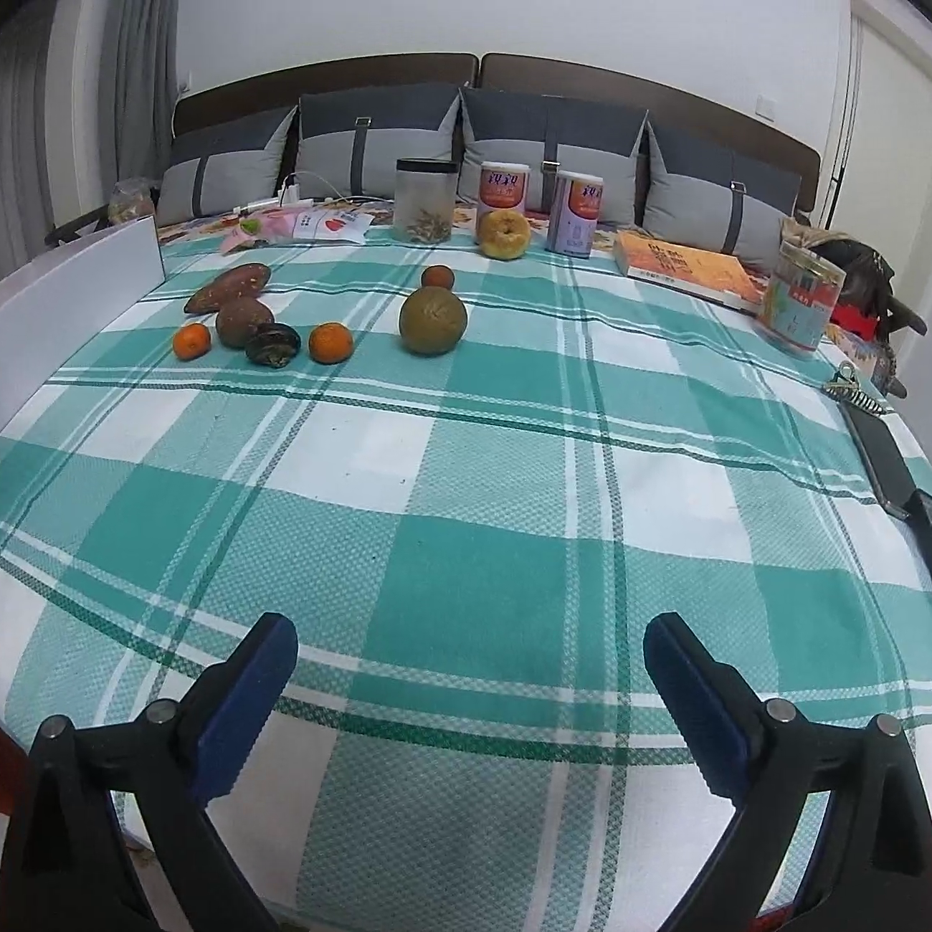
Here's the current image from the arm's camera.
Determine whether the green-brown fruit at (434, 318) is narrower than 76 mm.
Yep.
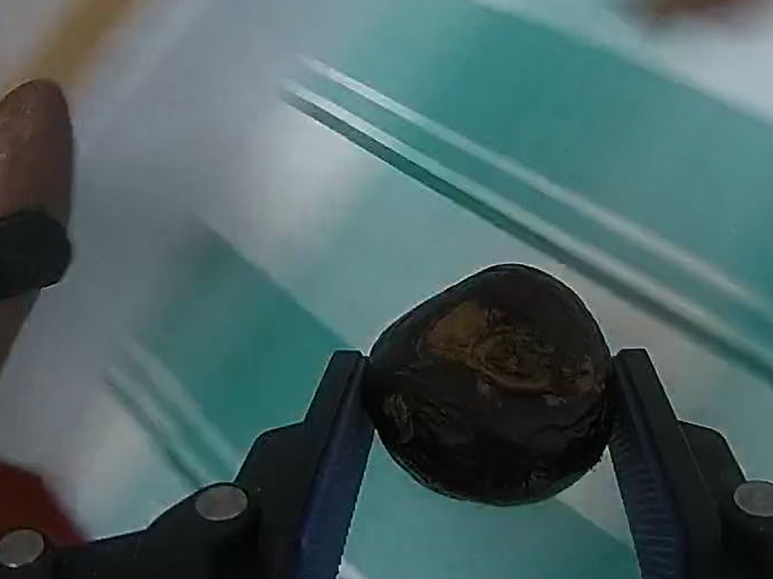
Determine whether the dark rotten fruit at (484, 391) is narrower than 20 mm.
Nope.
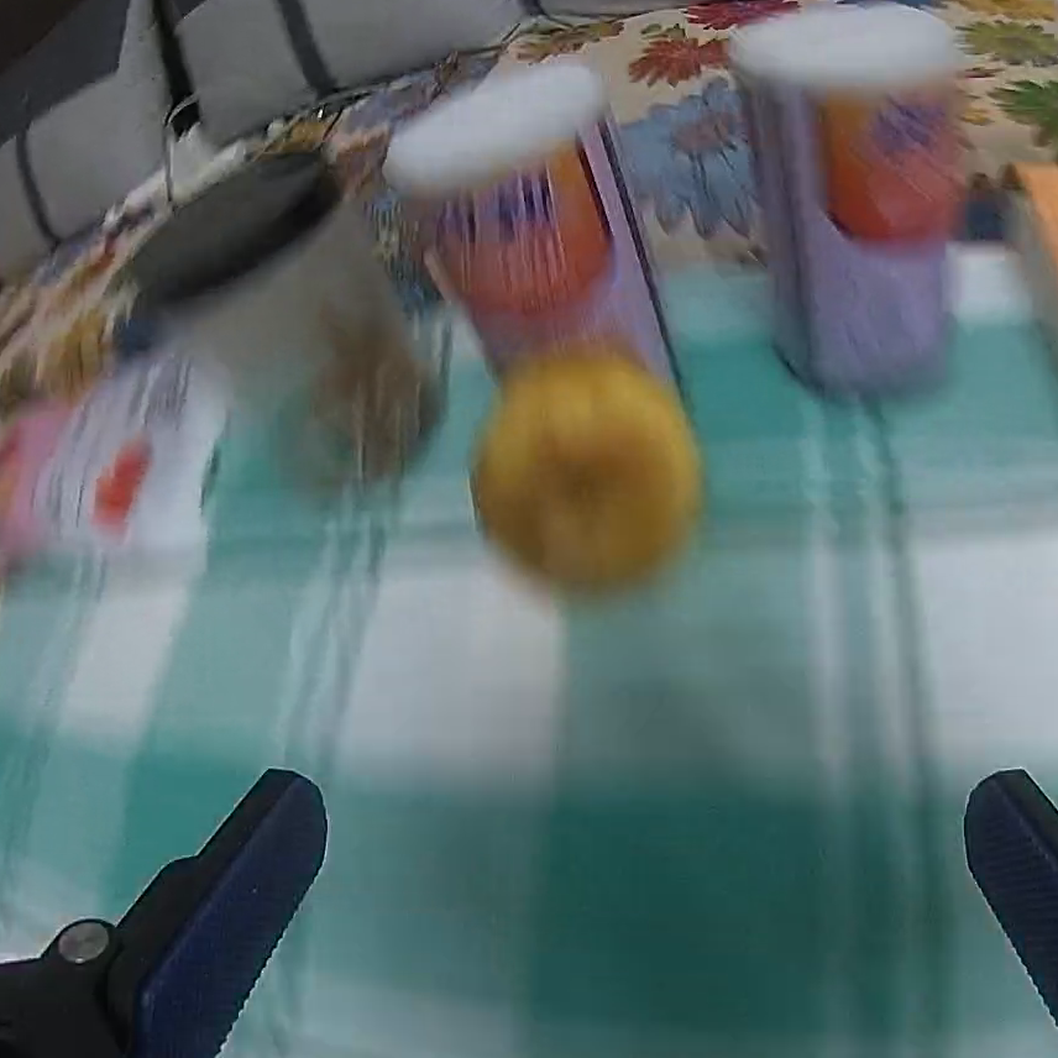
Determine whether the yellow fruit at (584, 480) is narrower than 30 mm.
Nope.
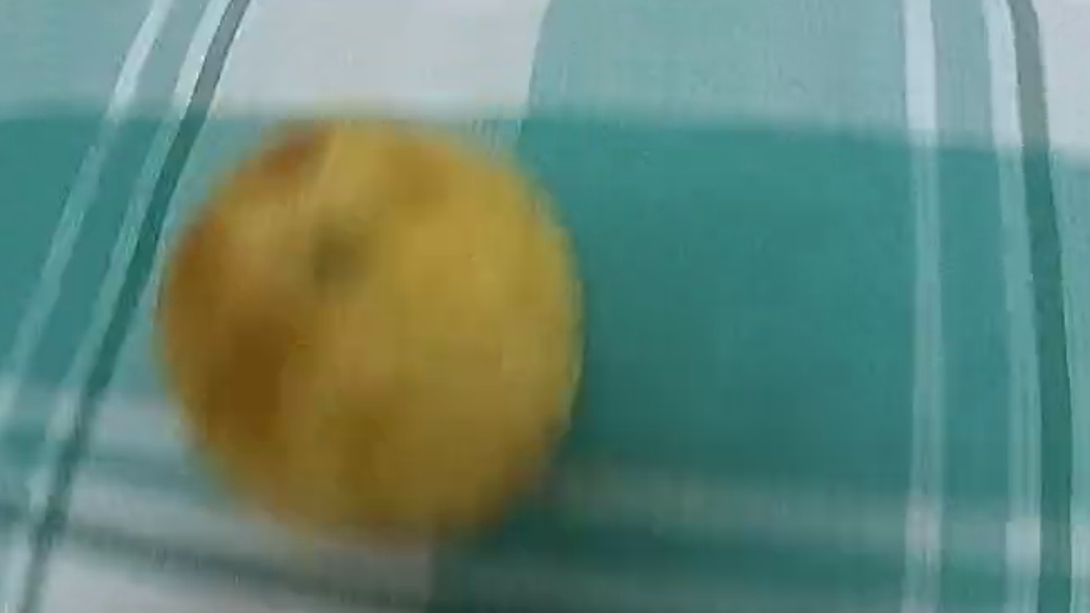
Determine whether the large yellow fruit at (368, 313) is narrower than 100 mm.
Yep.
